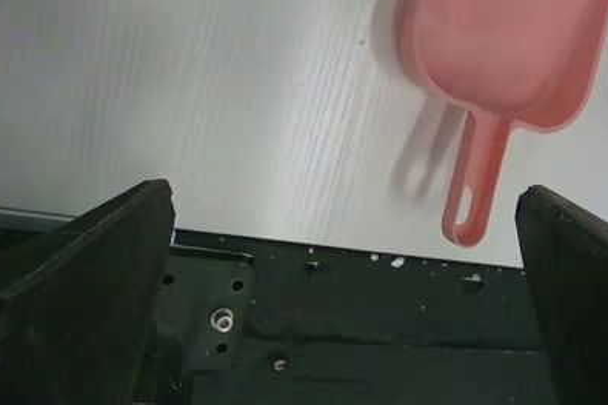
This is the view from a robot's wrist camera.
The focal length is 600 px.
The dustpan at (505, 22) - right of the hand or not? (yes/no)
Yes
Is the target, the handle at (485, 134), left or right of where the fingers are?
right
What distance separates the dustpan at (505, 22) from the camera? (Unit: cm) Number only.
38.1
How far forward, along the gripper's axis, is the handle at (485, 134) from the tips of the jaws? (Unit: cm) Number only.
14.7
